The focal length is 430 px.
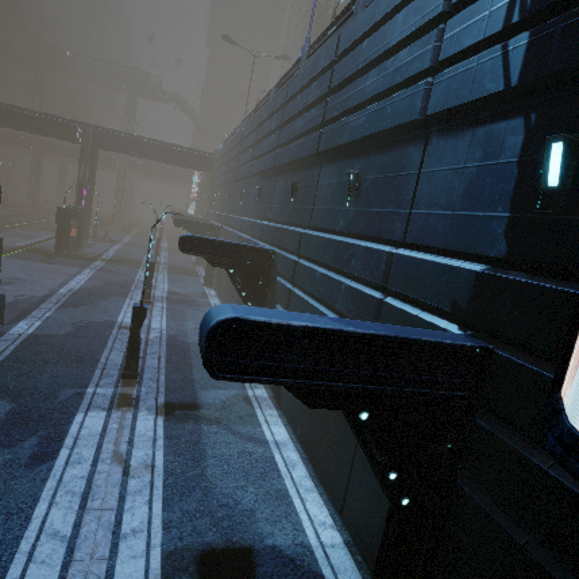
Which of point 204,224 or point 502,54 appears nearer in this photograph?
point 502,54

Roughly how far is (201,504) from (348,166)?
29.0ft

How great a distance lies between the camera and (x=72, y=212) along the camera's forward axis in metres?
40.6

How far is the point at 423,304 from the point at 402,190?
2.67 metres

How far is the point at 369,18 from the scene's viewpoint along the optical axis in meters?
11.1

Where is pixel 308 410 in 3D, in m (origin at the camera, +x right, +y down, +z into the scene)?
(0.53, 3.35, 11.80)

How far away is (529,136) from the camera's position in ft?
18.6

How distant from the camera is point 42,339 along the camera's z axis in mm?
16635

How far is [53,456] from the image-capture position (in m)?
9.66

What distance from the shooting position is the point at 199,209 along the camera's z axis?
61.6 metres

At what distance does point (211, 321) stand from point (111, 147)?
158 ft

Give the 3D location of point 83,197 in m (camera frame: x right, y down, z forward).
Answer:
(-20.16, -8.94, 43.22)

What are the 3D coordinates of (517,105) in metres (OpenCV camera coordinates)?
(3.18, -2.55, 5.96)

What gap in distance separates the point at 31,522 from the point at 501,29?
1104 cm

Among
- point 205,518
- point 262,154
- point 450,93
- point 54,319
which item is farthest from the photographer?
point 262,154

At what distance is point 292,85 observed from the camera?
1811 cm

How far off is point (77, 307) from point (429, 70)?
64.9 ft

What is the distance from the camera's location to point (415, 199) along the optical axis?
321 inches

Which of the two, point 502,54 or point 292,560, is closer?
point 502,54

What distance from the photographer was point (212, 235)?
111 feet

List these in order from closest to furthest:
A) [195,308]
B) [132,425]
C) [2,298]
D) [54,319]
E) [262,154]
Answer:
[132,425]
[2,298]
[54,319]
[262,154]
[195,308]

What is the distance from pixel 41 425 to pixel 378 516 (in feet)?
27.4

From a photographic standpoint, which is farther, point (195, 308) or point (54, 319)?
point (195, 308)
